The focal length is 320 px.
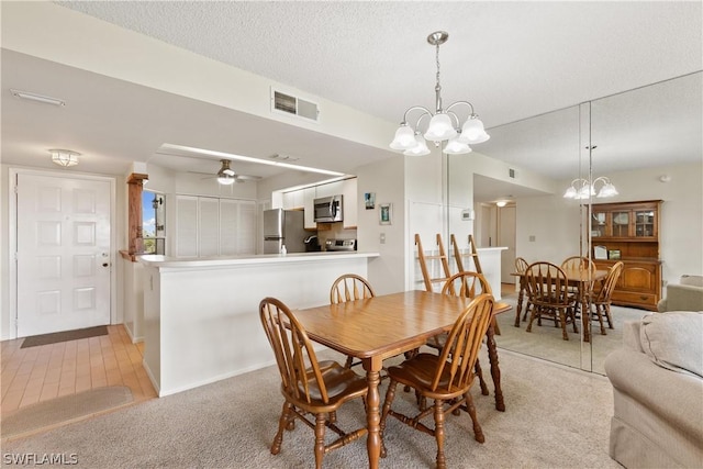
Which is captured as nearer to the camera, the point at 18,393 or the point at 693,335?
the point at 693,335

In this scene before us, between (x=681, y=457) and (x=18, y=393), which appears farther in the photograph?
(x=18, y=393)

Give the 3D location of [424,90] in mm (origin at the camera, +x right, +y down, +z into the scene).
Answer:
(601, -1184, 2645)

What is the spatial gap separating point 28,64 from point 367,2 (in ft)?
5.92

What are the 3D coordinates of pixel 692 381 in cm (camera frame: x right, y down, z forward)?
(141, 61, 133)

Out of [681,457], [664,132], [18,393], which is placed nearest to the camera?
[681,457]

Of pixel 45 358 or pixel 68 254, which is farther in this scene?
pixel 68 254

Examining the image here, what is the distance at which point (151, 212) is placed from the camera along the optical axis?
525 cm

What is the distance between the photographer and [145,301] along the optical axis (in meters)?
2.99

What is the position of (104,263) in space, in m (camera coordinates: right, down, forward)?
(-3.32, 0.38, 4.32)

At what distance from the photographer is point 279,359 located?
160 centimetres

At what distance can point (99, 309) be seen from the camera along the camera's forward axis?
4.29 metres

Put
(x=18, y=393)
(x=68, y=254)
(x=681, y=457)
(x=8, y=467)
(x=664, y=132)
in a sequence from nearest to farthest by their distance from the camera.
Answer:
(x=681, y=457) → (x=8, y=467) → (x=18, y=393) → (x=664, y=132) → (x=68, y=254)

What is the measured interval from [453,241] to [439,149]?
1.15 m

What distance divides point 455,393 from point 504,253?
2443mm

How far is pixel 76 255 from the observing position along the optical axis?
414 centimetres

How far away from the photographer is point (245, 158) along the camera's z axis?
12.6 feet

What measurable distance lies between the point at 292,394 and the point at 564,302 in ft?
9.20

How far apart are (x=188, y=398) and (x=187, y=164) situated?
3806 mm

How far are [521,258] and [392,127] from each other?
1980 millimetres

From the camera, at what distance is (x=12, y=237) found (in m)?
3.78

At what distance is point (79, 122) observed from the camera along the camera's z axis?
8.07 ft

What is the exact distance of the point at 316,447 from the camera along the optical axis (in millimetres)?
1491
